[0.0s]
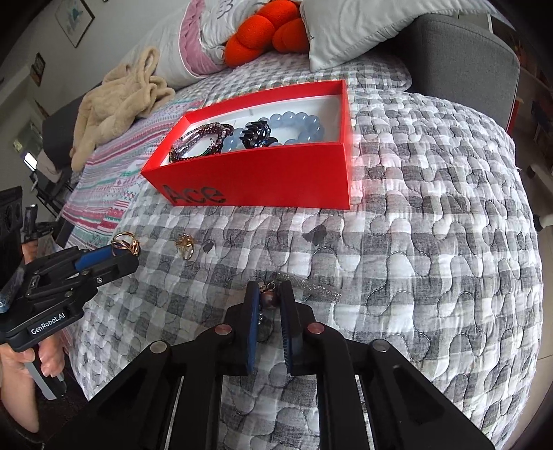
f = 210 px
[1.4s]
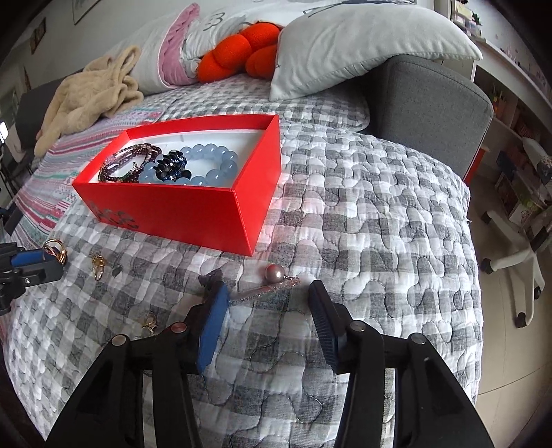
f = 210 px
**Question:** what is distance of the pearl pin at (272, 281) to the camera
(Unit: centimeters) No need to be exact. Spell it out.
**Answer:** Thirteen centimetres.

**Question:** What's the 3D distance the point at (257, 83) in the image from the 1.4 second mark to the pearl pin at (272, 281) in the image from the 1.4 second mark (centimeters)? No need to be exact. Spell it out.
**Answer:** Fifty-five centimetres.

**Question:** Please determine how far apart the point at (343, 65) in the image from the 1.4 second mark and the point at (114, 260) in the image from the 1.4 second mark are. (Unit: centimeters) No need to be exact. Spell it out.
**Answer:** Forty centimetres.

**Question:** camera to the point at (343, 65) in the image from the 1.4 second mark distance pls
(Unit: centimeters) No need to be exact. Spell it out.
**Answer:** Twenty-four centimetres.

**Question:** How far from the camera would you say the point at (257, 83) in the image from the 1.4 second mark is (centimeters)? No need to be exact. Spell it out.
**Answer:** Forty-seven centimetres.

